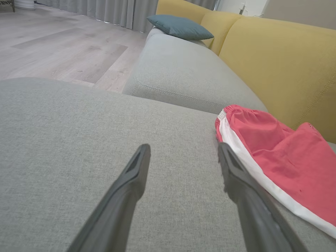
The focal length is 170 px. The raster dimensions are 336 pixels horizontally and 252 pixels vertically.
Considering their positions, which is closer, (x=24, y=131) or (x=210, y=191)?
(x=210, y=191)

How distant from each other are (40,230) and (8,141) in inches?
5.13

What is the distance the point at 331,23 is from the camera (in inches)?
32.50

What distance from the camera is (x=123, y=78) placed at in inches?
54.23

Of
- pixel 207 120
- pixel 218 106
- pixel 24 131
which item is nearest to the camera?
pixel 24 131

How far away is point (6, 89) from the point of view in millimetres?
316

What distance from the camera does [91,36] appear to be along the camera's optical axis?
215.4cm

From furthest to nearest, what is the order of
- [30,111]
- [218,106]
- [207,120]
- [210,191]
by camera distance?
[218,106] > [207,120] > [30,111] > [210,191]

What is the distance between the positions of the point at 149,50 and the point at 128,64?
818 mm

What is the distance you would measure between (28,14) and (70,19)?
52.1 centimetres

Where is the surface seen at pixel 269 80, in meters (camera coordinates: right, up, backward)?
(0.464, 0.210, -0.752)

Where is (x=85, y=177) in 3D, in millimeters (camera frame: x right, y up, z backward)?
(-91, -58, -194)

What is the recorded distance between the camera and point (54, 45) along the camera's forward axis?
1618mm

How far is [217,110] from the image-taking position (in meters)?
0.59

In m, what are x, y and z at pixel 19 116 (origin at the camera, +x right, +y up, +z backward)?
(-0.213, 0.014, -0.259)

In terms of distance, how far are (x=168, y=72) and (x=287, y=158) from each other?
482 mm

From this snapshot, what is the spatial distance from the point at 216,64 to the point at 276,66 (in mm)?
312

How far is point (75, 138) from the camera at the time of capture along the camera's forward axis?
24.1 centimetres

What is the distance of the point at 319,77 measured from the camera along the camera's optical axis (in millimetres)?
520

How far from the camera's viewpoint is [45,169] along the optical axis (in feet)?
0.64

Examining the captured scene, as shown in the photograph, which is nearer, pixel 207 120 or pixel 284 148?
pixel 284 148

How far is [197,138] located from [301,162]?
0.613 ft

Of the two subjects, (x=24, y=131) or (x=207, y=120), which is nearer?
(x=24, y=131)
